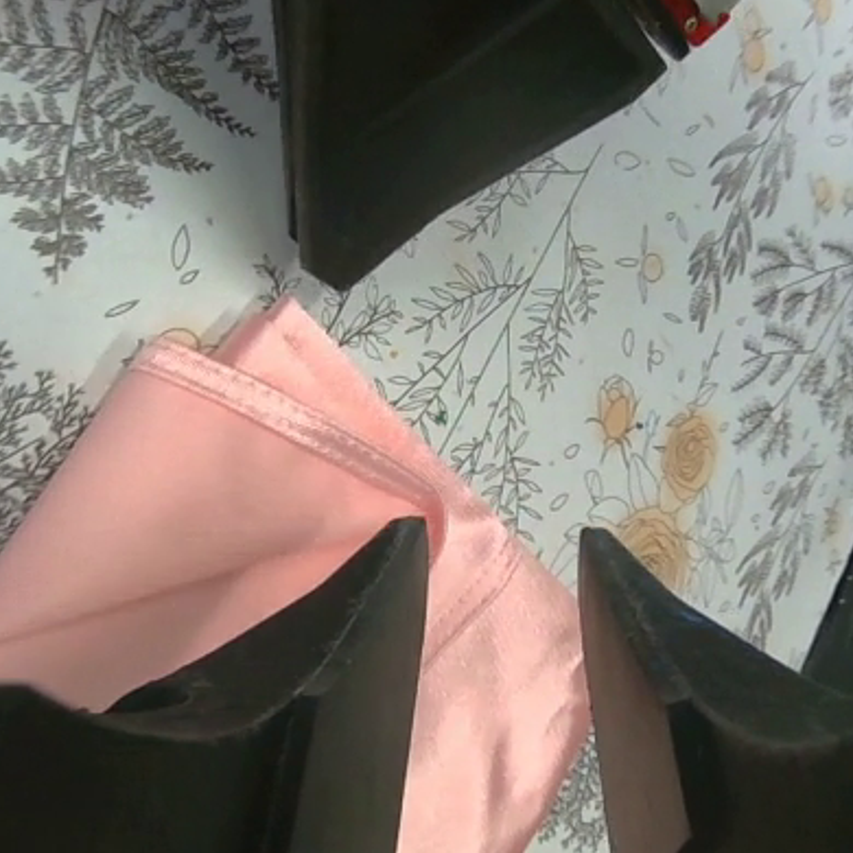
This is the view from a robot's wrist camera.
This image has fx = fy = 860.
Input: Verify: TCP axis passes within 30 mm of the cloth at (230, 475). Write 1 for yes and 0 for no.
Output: 0
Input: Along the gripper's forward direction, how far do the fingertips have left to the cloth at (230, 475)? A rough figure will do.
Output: 25 mm.
